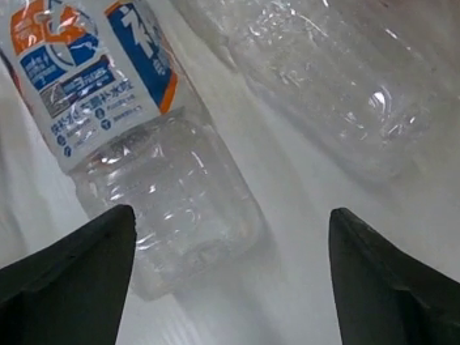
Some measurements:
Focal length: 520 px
Trimming one side off the image so that the bottle at (120, 114) stays in, which side goes, the left or right? Right
Sideways bump of the bottle at (120, 114) with the gripper: trailing edge is right or left, camera view? Right
